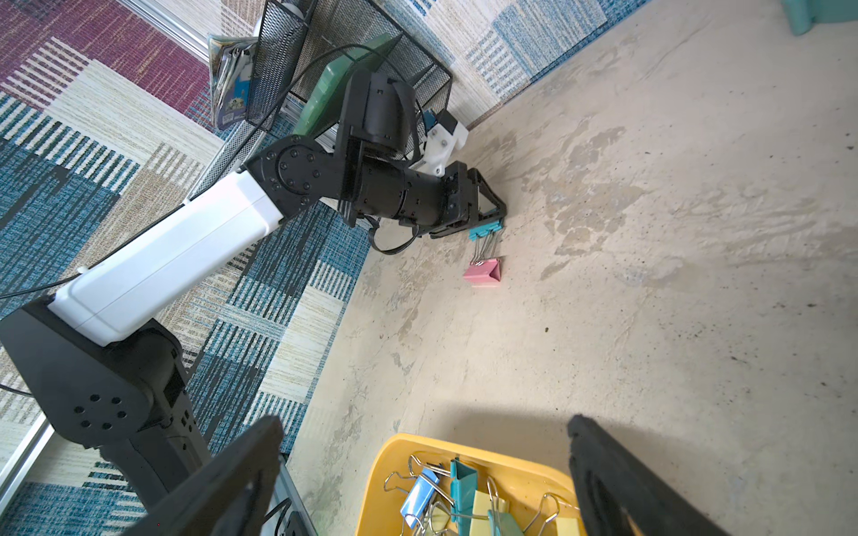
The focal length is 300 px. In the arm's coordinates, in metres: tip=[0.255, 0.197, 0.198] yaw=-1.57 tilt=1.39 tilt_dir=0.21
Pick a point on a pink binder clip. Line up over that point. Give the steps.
Pink binder clip: pixel (484, 272)
Where the gripper would land: (669, 522)
Offset right in the image ≈ -0.077 m
Offset up in the image ≈ 0.240 m
Image right, in the arm's axes = (cos(yaw), sin(yaw)) = (cos(-1.57), sin(-1.57)) = (0.001, -1.000)
Image up, in the arm's axes = (-sin(yaw), cos(yaw)) = (1.000, 0.001)
Move = offset right * image right + offset up * image up = -0.077 * (0.001, -1.000) + 0.240 * (1.000, 0.001) = (0.240, 0.077) m
New position = tip + move = (0.255, 0.197) + (0.240, 0.077) = (0.495, 0.274) m
Length of the move = sqrt(0.240^2 + 0.077^2) = 0.252 m
Already lined up (within 0.02 m)? 0.252 >= 0.02, so no
